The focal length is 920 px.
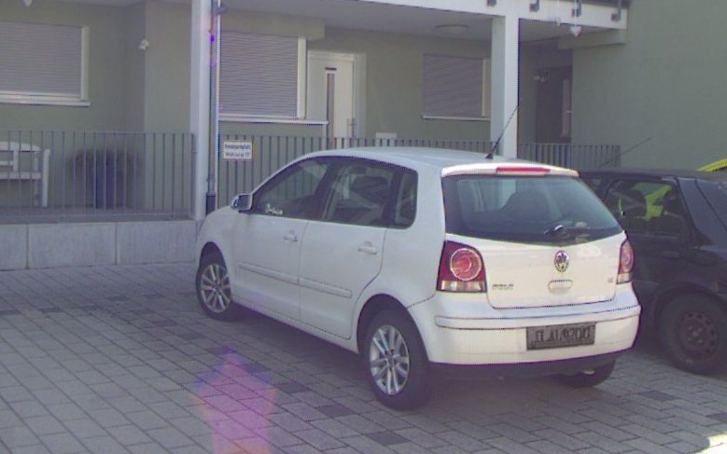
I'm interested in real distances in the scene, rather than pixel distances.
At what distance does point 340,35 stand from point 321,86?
0.81 m

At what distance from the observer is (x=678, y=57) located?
13.7 m

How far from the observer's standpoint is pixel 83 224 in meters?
9.69

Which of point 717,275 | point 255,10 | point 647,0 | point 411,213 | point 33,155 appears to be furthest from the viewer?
point 647,0

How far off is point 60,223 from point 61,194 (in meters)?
2.31

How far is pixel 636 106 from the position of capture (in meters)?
14.3

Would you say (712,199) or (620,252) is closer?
(620,252)

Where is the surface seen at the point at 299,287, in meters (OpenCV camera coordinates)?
(-0.45, 0.39, 6.29)

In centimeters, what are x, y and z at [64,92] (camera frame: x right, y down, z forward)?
(-395, -169, 1167)

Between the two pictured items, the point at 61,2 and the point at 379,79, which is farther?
the point at 379,79

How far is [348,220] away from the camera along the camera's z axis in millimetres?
5843

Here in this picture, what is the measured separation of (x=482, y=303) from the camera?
5220mm

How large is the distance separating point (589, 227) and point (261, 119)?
7.68 metres

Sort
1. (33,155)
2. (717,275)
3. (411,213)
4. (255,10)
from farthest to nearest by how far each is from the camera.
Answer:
1. (255,10)
2. (33,155)
3. (717,275)
4. (411,213)

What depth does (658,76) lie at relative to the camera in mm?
14009

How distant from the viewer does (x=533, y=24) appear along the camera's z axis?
49.4ft

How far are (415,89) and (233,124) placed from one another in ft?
12.8

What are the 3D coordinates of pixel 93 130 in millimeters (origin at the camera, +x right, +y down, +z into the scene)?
(-3646, -1237, 11984)

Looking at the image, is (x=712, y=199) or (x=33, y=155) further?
(x=33, y=155)

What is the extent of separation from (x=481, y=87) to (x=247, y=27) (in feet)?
16.7

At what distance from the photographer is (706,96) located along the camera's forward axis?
1340 cm

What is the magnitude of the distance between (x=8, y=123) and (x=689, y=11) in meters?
9.52

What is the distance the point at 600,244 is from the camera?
577 centimetres
